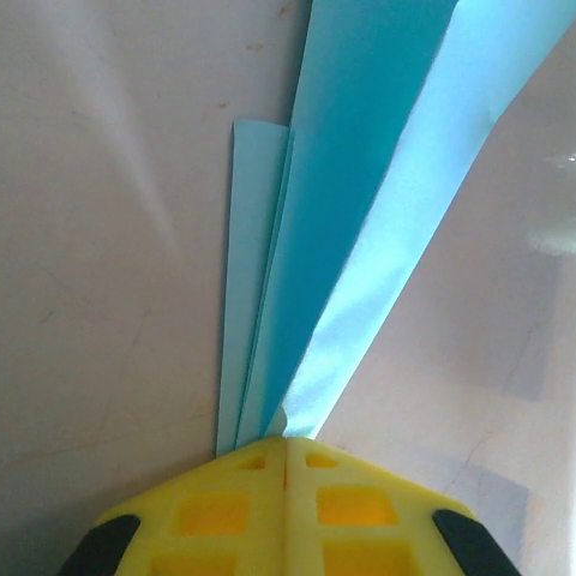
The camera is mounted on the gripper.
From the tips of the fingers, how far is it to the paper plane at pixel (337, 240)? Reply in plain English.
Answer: The gap from the gripper tips to the paper plane at pixel (337, 240) is around 1.8 inches.
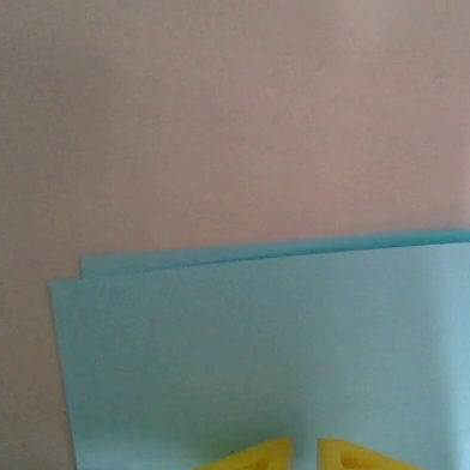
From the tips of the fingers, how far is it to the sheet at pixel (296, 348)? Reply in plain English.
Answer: The gap from the gripper tips to the sheet at pixel (296, 348) is around 0.9 inches.
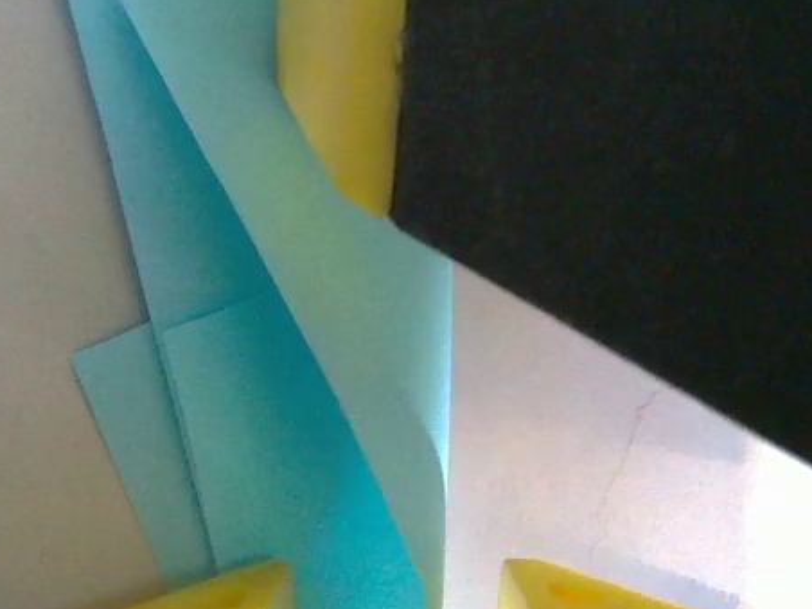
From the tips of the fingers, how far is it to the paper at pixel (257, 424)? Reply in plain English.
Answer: The gap from the gripper tips to the paper at pixel (257, 424) is around 1.1 inches.
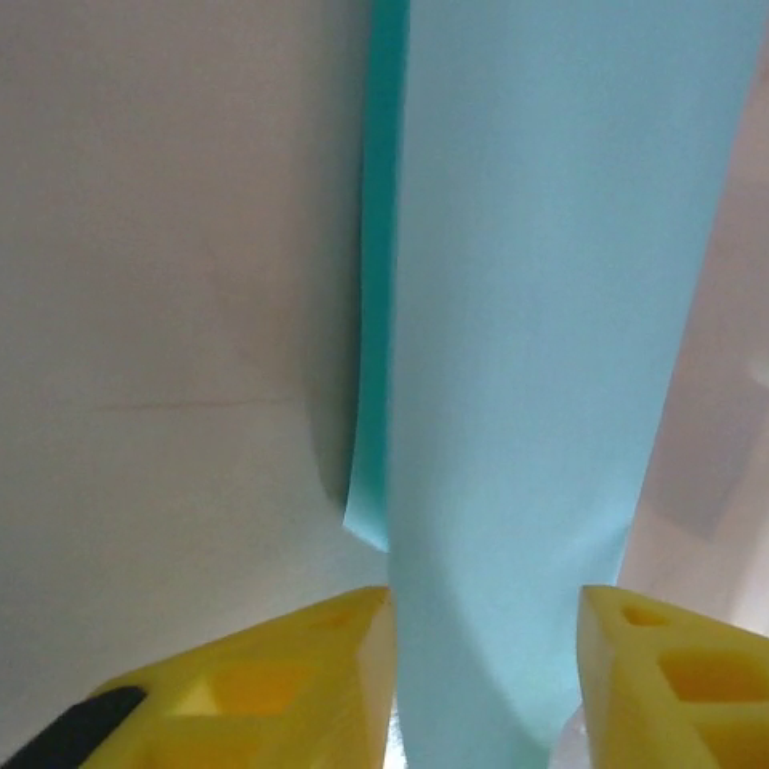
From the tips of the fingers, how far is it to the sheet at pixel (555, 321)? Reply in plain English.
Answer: The gap from the gripper tips to the sheet at pixel (555, 321) is around 2.3 inches.
